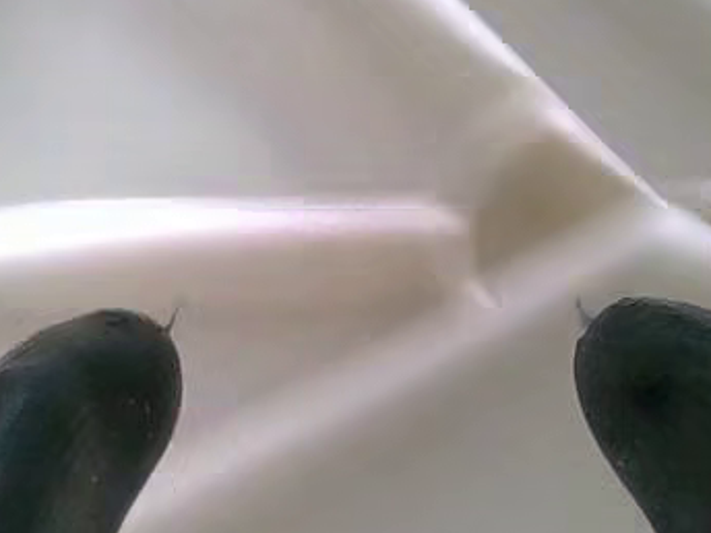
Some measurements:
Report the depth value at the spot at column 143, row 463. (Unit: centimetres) 9.2 cm
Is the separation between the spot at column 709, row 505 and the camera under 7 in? yes
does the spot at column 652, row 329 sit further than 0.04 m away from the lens yes
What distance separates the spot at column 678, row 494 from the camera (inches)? 3.2 in
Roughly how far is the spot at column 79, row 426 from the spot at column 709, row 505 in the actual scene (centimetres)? 5.5 cm
